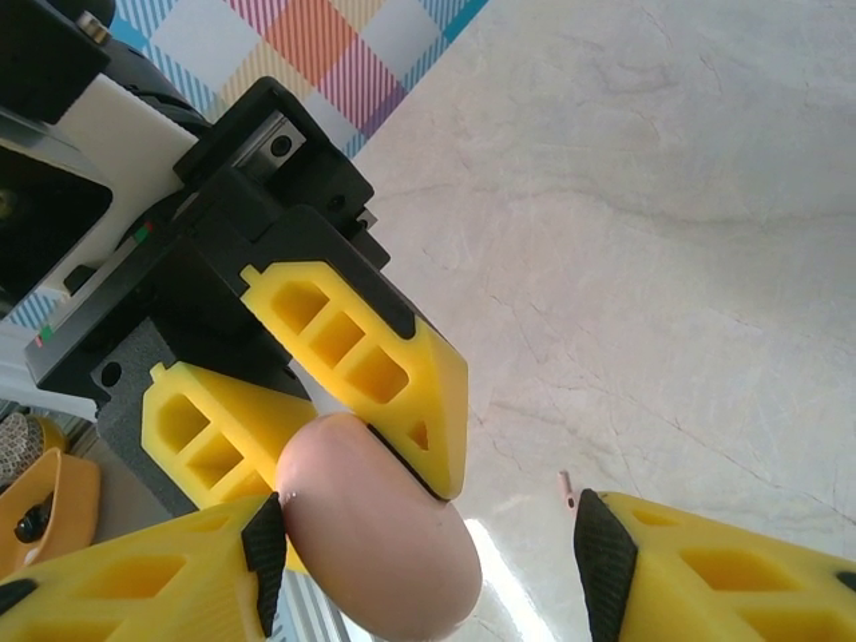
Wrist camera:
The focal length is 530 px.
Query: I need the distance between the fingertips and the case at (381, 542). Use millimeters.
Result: 9
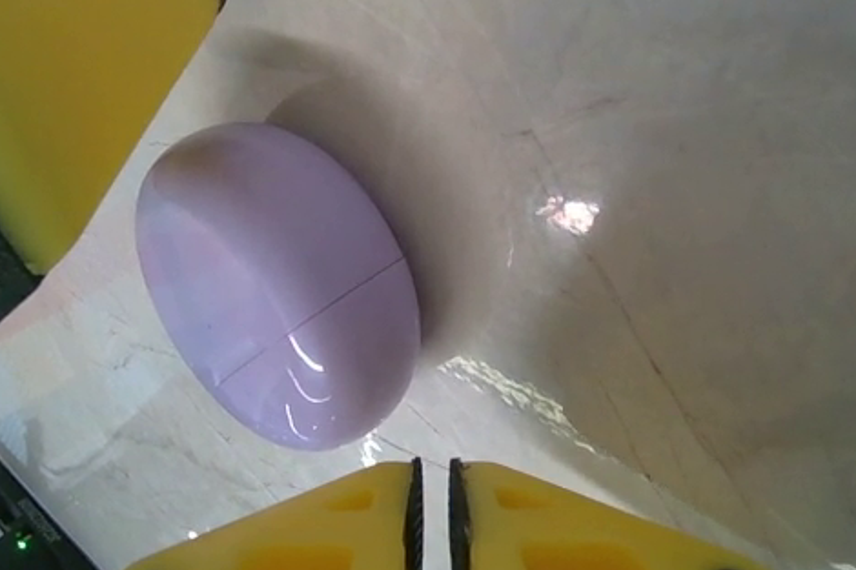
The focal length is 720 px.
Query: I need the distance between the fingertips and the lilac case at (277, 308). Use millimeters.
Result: 32
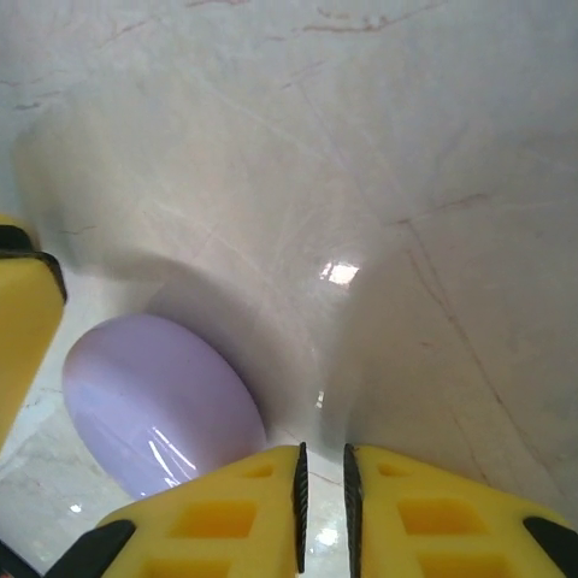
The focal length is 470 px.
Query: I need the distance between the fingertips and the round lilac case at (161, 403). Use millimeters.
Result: 34
